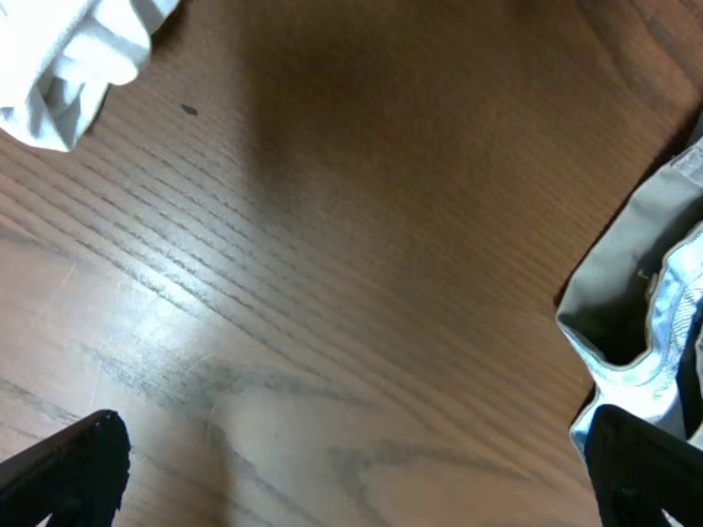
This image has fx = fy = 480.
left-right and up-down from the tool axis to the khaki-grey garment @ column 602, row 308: right by 12.5 centimetres; down by 4.9 centimetres
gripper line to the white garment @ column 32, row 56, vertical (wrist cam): up by 6.6 centimetres
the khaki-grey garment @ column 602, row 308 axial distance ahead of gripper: 12.8 centimetres
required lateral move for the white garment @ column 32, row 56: left
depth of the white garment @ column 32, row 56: 13.3 centimetres
